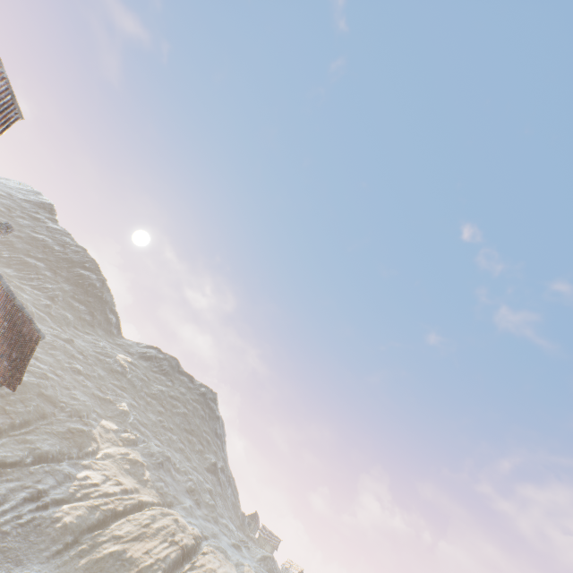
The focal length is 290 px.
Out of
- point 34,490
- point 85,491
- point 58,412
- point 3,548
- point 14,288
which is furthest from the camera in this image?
point 14,288

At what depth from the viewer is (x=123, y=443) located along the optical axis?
180 feet

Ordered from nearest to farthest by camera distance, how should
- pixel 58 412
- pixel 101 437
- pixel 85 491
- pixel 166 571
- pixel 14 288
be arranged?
pixel 166 571
pixel 85 491
pixel 58 412
pixel 101 437
pixel 14 288

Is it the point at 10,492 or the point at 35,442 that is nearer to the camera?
the point at 10,492

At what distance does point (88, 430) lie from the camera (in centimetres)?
4747

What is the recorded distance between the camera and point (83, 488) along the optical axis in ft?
120

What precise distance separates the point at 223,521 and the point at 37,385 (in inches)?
1921

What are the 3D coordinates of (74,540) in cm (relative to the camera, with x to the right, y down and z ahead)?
(-2233, 2677, 3022)

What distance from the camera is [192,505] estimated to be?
55.4 meters

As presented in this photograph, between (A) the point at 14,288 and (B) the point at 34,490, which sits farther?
(A) the point at 14,288

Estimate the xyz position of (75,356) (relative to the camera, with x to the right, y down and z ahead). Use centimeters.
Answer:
(-5069, 1690, 6888)

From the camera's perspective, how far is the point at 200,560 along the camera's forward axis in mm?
38562

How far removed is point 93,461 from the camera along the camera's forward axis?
43031mm

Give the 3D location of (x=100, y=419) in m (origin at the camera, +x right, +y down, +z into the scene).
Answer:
(-36.29, 25.97, 55.97)

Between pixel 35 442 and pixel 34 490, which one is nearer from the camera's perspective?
pixel 34 490

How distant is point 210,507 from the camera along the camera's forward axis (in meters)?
63.8

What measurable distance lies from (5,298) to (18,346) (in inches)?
141

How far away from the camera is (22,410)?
3953 centimetres

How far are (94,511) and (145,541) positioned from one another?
23.8 ft

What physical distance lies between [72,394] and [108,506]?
83.6ft

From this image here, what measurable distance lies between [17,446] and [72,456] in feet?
27.1

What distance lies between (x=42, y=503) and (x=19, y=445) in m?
8.70

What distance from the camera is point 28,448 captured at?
35.2 meters
